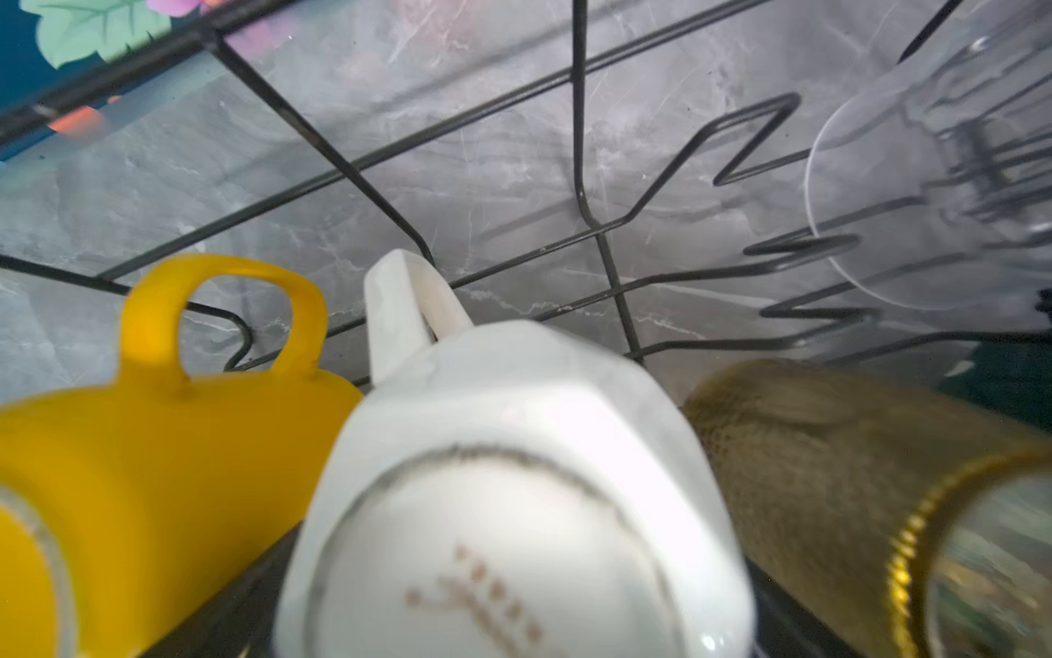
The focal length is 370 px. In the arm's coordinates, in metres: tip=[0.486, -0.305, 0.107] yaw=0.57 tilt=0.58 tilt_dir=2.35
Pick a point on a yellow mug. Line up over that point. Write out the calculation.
Yellow mug: pixel (143, 455)
Spot straight below the gripper: (525, 464)
Error right in the image ≈ -0.071 m
Error up in the image ≈ 0.026 m
Image right, in the arm's axes = (cos(yaw), sin(yaw)) = (cos(0.57), sin(0.57)) = (0.842, 0.540)
Image up, in the arm's axes = (-sin(yaw), cos(yaw)) = (-0.540, 0.842)
Move = error right × image right + error up × image up = -0.071 × (0.842, 0.540) + 0.026 × (-0.540, 0.842) = (-0.074, -0.016) m
Goal = tip + move = (0.486, -0.305) + (-0.074, -0.016) = (0.412, -0.321) m
Length of the move = √((-0.074)² + (-0.016)²) = 0.076 m
Lined up before moving (within 0.02 m)? 0.076 ≥ 0.02, so no
